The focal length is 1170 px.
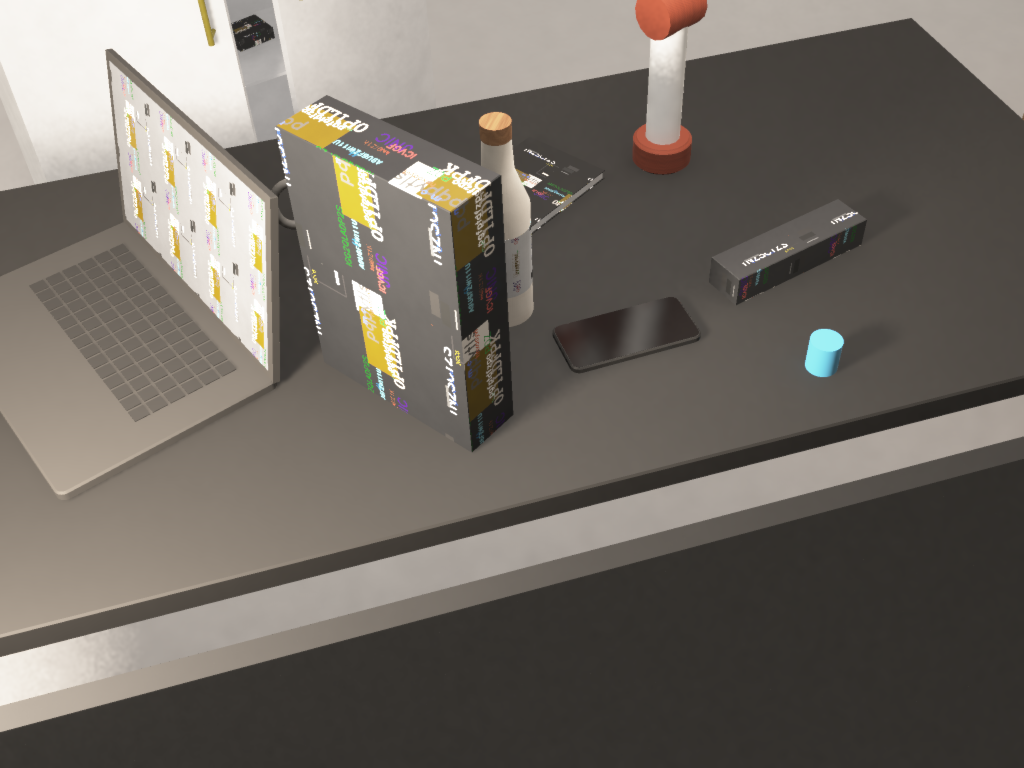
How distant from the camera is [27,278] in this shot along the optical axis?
50.76 inches

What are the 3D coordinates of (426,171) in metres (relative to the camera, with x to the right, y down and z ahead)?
(-0.069, -0.170, 0.942)

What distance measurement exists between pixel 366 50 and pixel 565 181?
1134 millimetres

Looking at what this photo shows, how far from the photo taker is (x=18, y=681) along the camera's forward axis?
5.844 ft

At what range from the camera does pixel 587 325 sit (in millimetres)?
1210

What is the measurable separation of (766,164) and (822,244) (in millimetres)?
195

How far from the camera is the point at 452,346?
1015 millimetres

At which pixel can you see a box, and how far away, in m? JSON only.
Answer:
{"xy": [403, 266], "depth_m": 0.992}

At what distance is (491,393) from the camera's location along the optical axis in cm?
108.3

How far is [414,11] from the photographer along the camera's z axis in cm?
244.9

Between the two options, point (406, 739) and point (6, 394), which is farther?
point (6, 394)

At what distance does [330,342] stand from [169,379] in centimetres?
16.6

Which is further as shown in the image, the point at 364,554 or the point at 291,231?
the point at 291,231

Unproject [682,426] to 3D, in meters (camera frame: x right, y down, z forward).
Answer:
(0.162, 0.040, 1.119)

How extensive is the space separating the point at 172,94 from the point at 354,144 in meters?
1.272

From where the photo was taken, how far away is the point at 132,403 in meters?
1.148

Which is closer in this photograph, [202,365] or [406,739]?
[406,739]

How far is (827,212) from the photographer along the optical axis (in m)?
1.282
